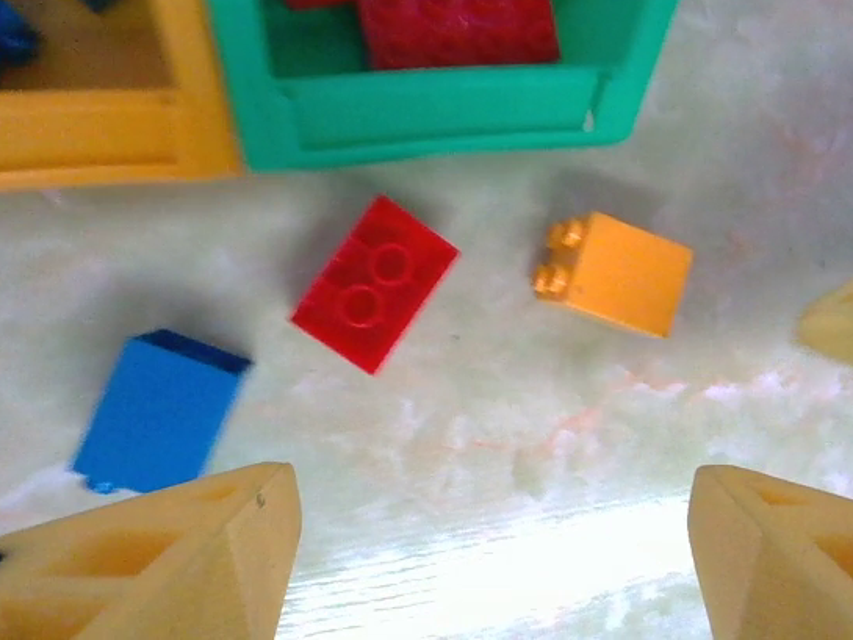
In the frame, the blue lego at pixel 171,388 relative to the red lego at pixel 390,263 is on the left.
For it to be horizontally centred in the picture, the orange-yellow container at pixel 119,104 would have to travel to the right.
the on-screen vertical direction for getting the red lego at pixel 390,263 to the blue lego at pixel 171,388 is down
